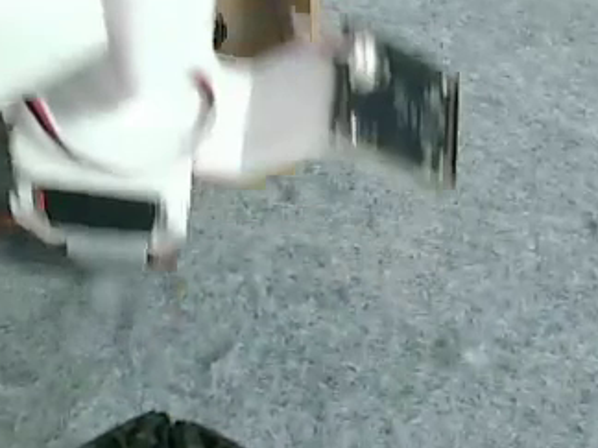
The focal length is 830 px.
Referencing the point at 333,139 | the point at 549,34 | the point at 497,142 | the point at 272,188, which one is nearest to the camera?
the point at 333,139

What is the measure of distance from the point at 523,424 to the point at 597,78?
0.799ft

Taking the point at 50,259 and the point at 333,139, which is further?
the point at 50,259

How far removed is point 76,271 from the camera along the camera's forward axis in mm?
306

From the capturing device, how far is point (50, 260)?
305mm

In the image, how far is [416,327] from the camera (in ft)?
1.121

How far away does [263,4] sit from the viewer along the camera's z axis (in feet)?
1.417

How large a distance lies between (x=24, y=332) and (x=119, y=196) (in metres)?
0.099

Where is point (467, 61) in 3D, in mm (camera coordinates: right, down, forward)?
(90, -87, 464)

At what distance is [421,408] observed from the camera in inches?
12.46

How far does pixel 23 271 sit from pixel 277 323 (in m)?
0.098

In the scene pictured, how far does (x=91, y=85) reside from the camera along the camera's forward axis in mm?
192

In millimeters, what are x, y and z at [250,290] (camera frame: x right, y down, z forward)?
(-19, 26, 325)

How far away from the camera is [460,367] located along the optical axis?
336 millimetres

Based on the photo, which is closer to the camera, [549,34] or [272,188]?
[272,188]

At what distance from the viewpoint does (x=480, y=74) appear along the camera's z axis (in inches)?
18.13

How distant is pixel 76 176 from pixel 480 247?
224 millimetres

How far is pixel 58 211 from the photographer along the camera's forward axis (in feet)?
0.713

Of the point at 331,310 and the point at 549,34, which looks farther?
the point at 549,34

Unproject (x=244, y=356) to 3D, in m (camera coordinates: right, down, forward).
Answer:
(-0.020, 0.049, 0.307)

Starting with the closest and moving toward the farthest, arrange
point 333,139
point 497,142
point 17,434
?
point 333,139 → point 17,434 → point 497,142

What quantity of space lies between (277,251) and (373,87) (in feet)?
0.526

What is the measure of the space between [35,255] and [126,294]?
0.121 feet
